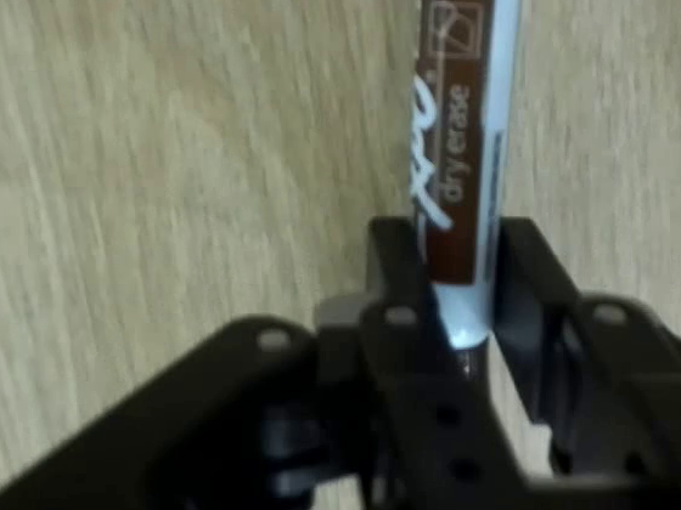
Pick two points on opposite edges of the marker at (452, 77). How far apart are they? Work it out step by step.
Actual span ≈ 1.6 cm
Edge pixels: (414, 75), (513, 82)
Apparent span = √((513 − 414)² + (82 − 75)²) = 99 px
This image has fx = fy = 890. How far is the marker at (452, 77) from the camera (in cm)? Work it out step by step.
Distance = focal length × actual span / apparent span = 890 × 1.6 / 99 = 14.4 cm
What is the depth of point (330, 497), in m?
0.200
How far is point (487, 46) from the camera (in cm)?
14.0
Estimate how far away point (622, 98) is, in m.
0.175
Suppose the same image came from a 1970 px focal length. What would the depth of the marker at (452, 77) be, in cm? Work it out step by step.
Distance = focal length × actual span / apparent span = 1970 × 1.6 / 99 = 31.8 cm
